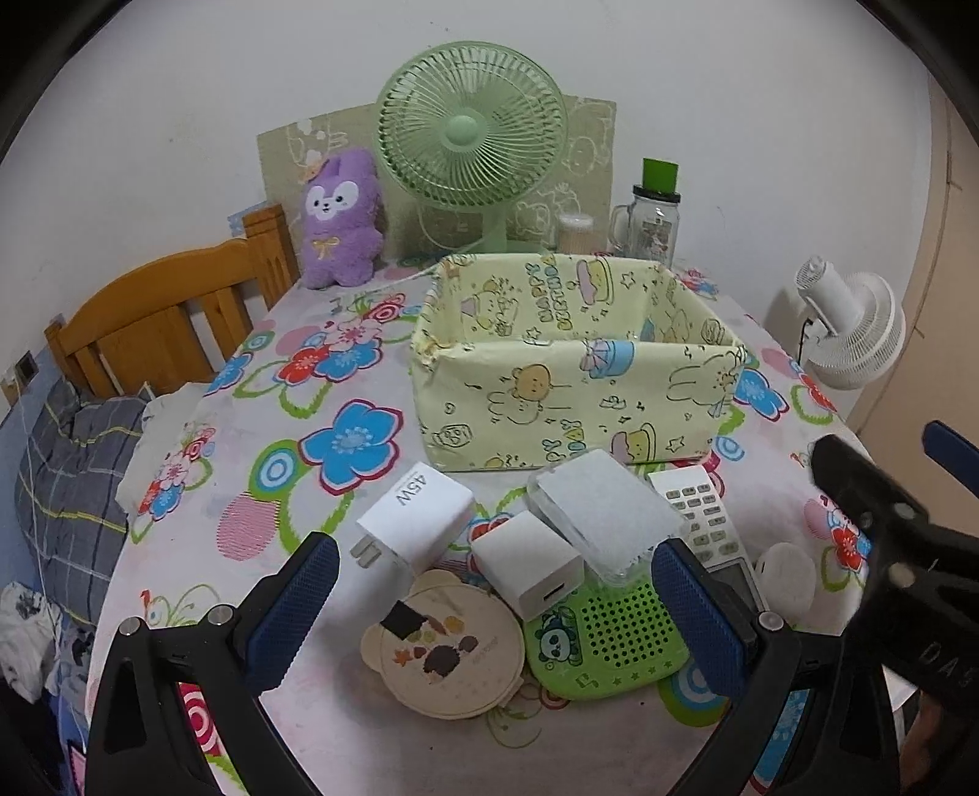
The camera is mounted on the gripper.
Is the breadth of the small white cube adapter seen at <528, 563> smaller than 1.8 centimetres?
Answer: no
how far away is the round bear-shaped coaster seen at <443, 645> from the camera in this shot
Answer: approximately 16.3 centimetres
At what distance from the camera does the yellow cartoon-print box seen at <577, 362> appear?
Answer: approximately 18.7 centimetres
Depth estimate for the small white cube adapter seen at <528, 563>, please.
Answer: approximately 17.3 centimetres
